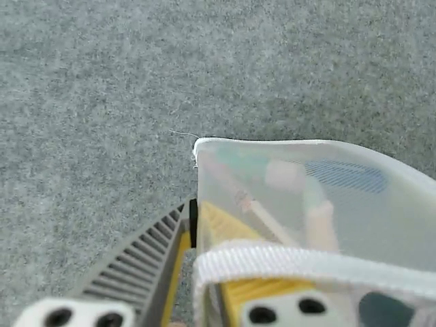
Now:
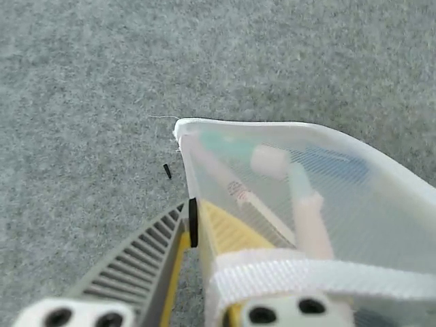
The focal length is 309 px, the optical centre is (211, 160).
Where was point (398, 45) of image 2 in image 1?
[435, 53]
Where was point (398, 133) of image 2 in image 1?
[431, 144]
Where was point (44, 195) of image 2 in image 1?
[87, 201]
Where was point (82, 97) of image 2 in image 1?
[122, 109]
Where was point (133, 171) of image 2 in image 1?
[169, 179]
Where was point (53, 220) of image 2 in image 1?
[95, 223]
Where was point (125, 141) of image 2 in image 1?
[161, 150]
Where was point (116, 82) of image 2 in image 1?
[154, 93]
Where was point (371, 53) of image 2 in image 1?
[407, 62]
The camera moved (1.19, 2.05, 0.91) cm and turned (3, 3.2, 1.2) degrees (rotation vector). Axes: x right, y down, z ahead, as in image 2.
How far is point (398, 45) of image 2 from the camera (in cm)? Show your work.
Match in image 1: (435, 53)
Lens distortion: small
Corrected for the turn = (435, 53) rotated by (-3, -3.2, -1.2) degrees = (404, 70)
Shift in y = 70 - 45 = 25 px
Pixels from centre = 70 - 160 = -90 px
Depth = (focal length · move down - pixels from centre · move ahead) / shift = (309 · 2.05 - (-90) · 0.91) / 25 = (633.45 - (-81.9)) / 25 = 715.35 / 25 = 28.6 cm
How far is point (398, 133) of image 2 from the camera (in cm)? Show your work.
Match in image 1: (431, 144)
Lens distortion: small
Corrected for the turn = (431, 144) rotated by (-3, -3.2, -1.2) degrees = (405, 156)
Shift in y = 156 - 133 = 23 px
Pixels from centre = 156 - 160 = -4 px
Depth = (focal length · move down - pixels from centre · move ahead) / shift = (309 · 2.05 - (-4) · 0.91) / 23 = (633.45 - (-3.64)) / 23 = 637.09 / 23 = 27.7 cm
